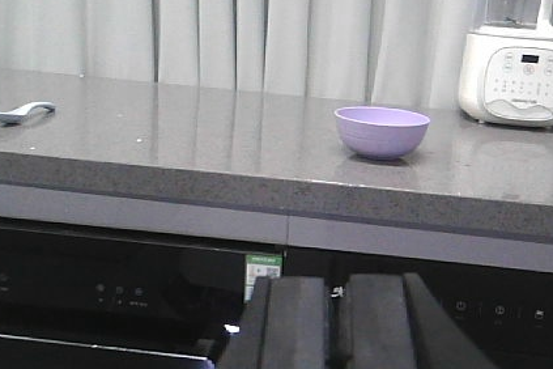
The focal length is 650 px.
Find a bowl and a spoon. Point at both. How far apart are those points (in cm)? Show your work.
Bowl: at (381, 132), depth ≈ 84.0 cm
Spoon: at (15, 115), depth ≈ 92.1 cm
Gap across the image ≈ 51.0 cm
Depth gap = 92.1 − 84.0 = 8.1 cm
Distance = √(gap across the image² + depth gap²) = √(51.0² + 8.1²) = 51.6 cm
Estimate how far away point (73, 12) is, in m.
1.42
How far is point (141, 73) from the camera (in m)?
1.42
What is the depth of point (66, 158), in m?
0.79
